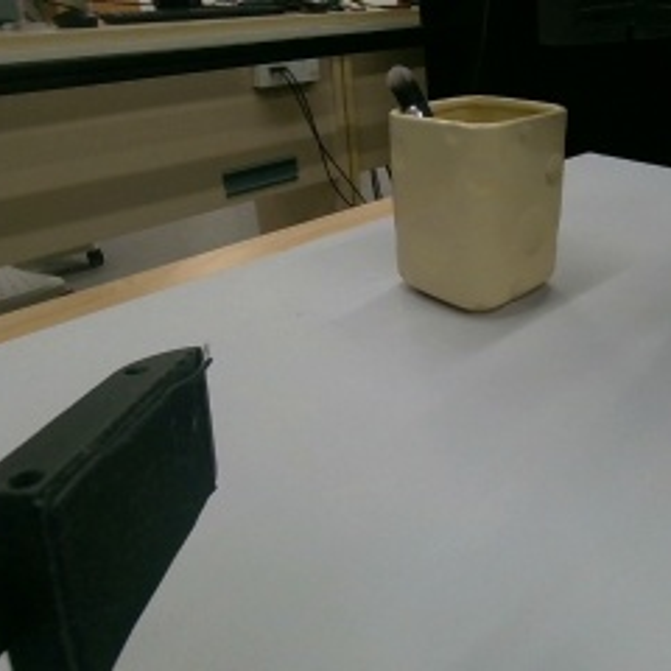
width of the cup near 476,157 - 9.6 centimetres
sensor-to-cup near 476,157 distance - 30.8 centimetres
